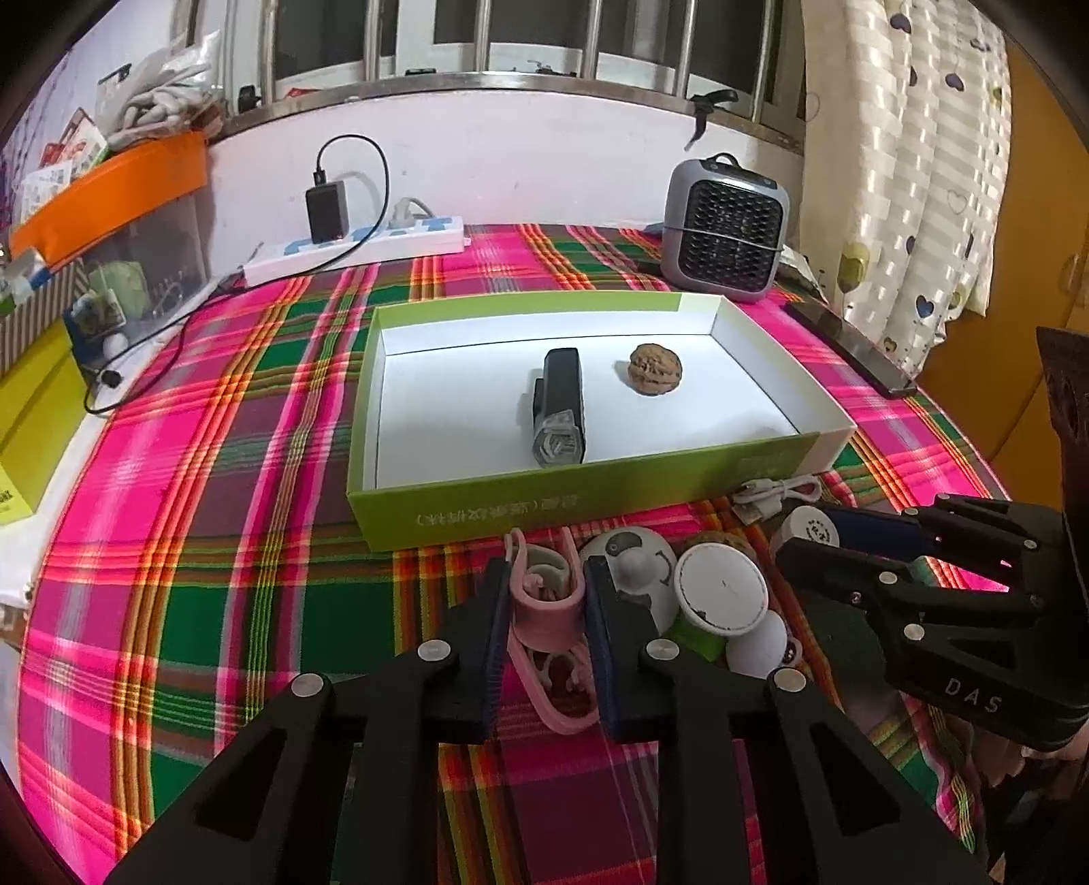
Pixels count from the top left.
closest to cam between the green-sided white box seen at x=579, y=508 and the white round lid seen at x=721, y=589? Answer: the white round lid
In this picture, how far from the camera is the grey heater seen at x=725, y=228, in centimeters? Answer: approximately 31.5 cm
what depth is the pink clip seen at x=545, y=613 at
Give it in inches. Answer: approximately 4.2 in
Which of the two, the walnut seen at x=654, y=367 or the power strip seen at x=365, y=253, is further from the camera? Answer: the power strip
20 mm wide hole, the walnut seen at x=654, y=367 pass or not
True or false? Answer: false
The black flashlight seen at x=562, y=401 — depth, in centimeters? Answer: approximately 18.2 cm
